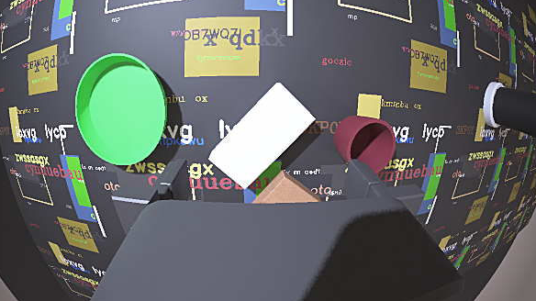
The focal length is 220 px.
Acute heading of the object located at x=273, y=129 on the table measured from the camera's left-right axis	46 degrees
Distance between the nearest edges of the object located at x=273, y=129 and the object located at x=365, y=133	0.036 m
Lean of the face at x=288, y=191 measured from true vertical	90 degrees
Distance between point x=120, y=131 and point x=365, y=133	0.306 m
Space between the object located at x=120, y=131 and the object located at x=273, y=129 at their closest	0.057 m
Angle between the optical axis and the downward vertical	19 degrees
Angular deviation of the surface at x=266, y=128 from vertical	90 degrees
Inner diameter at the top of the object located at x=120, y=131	0.123 m
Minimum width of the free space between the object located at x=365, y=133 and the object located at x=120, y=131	0.189 m
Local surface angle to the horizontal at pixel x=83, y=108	72 degrees
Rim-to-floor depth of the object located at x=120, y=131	0.021 m
